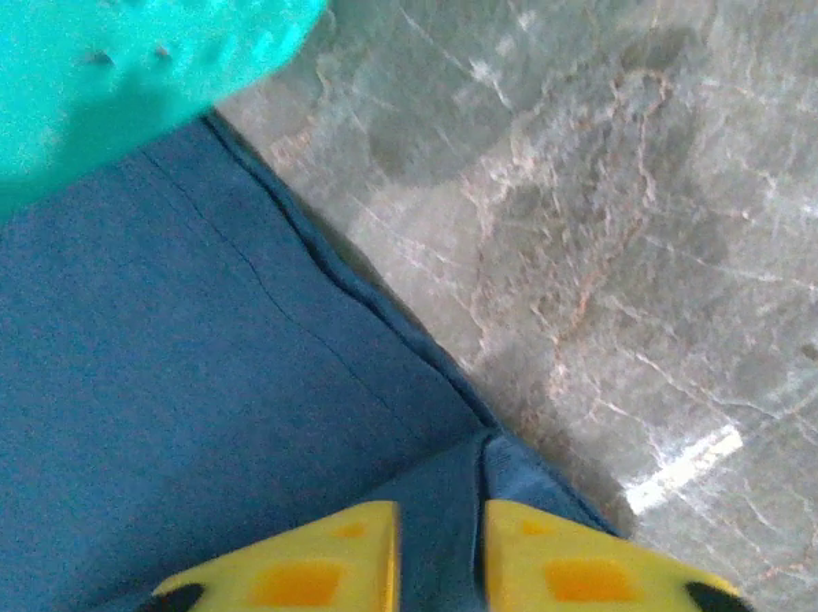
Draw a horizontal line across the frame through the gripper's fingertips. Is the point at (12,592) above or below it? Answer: Below
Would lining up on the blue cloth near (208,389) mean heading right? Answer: No
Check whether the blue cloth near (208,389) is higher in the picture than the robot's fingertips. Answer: Yes
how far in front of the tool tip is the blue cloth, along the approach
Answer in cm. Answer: 6.8 cm
